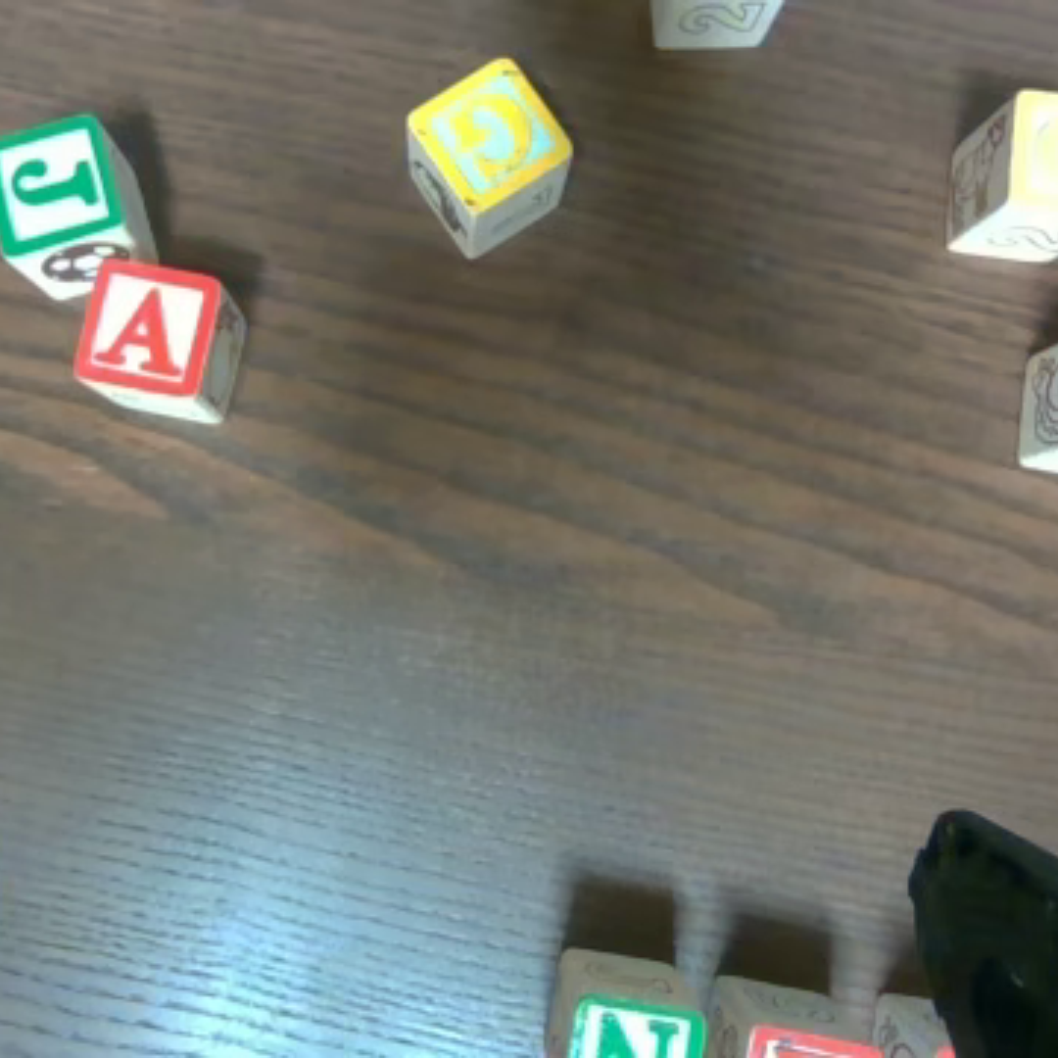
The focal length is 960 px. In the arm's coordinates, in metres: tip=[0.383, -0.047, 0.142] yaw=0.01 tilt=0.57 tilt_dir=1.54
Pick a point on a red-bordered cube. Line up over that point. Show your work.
Red-bordered cube: pixel (166, 327)
Where the gripper would land: (425, 726)
Error right in the picture ≈ -0.062 m
Error up in the picture ≈ 0.095 m
Picture right, in the arm's axes = (cos(yaw), sin(yaw)) = (cos(0.01), sin(0.01)) = (1.000, 0.010)
Picture up, in the arm's axes = (-sin(yaw), cos(yaw)) = (-0.010, 1.000)
Move = error right · picture right + error up · picture up = -0.062 · (1.000, 0.010) + 0.095 · (-0.010, 1.000) = (-0.063, 0.094) m
Target = tip + move = (0.383, -0.047) + (-0.063, 0.094) = (0.320, 0.047) m
Length of the move = √((-0.063)² + 0.094²) = 0.113 m
Lined up before the move (within 0.02 m)? 0.113 ≥ 0.02, so no
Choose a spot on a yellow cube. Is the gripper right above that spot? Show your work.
Yellow cube: pixel (1047, 160)
Where the gripper would land: (425, 726)
Error right in the picture ≈ 0.146 m
Error up in the picture ≈ 0.138 m
Picture right, in the arm's axes = (cos(yaw), sin(yaw)) = (cos(0.01), sin(0.01)) = (1.000, 0.010)
Picture up, in the arm's axes = (-sin(yaw), cos(yaw)) = (-0.010, 1.000)
Move = error right · picture right + error up · picture up = 0.146 · (1.000, 0.010) + 0.138 · (-0.010, 1.000) = (0.145, 0.139) m
Target = tip + move = (0.383, -0.047) + (0.145, 0.139) = (0.528, 0.092) m
Length of the move = √(0.145² + 0.139²) = 0.201 m
Lined up (within 0.02 m)? 0.201 ≥ 0.02, so no
